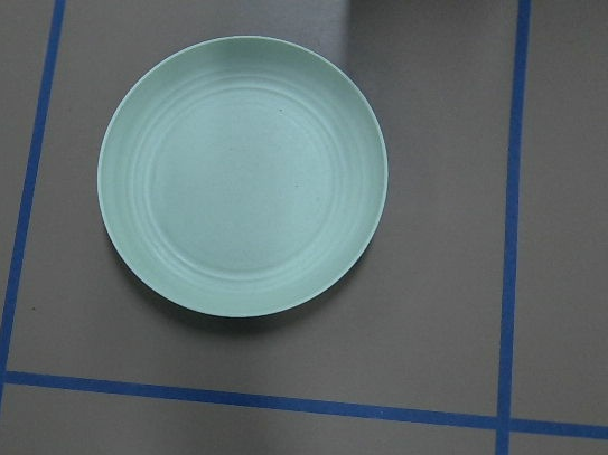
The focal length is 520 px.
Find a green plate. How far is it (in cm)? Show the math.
Position in the image: (242, 174)
Opposite edges: (97, 177), (387, 177)
Size in pixels = 387 − 97 = 290 px
Physical size ≈ 23.9 cm
Depth = focal length × physical size / size in pixels = 520 × 23.9 / 290 = 42.9 cm
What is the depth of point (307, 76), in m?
0.43
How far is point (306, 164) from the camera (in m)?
0.43
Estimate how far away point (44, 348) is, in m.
0.43
